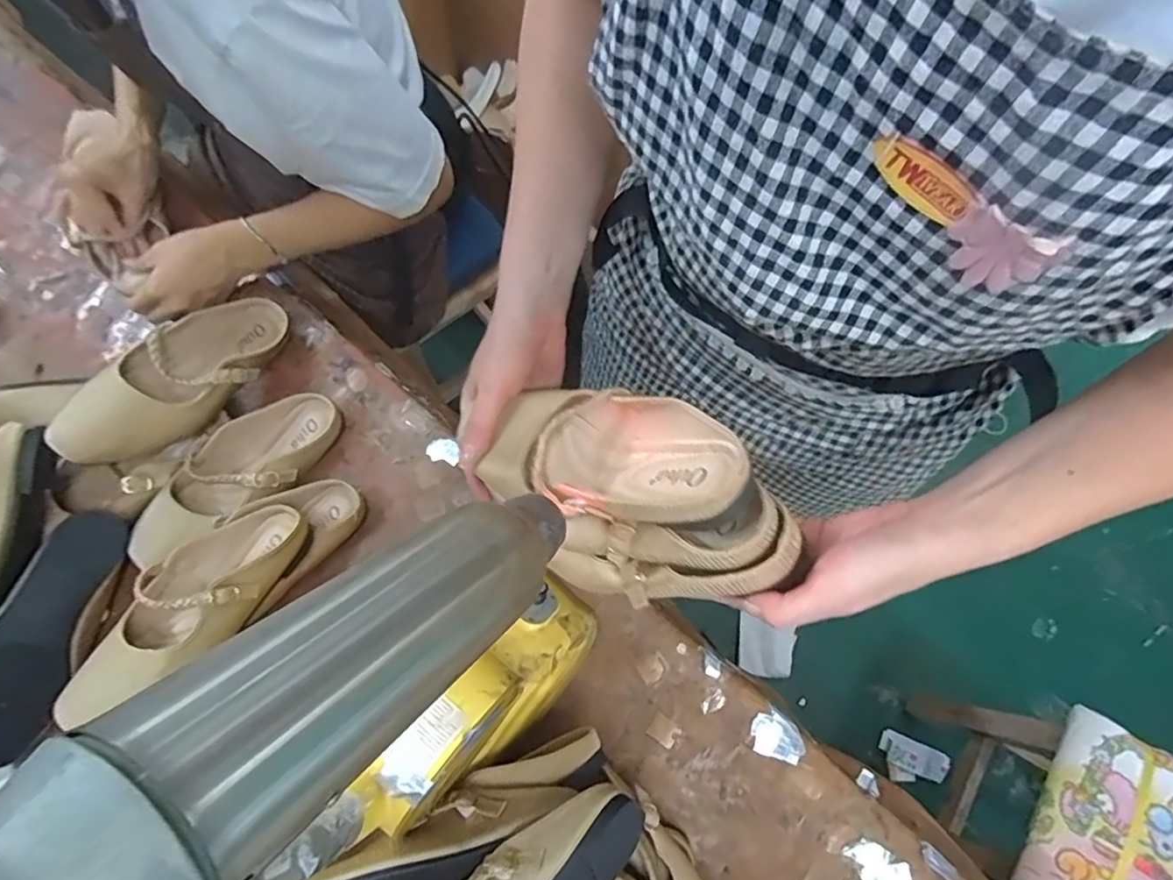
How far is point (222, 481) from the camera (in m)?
0.56
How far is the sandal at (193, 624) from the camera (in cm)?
50.7
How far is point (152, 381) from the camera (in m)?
0.53
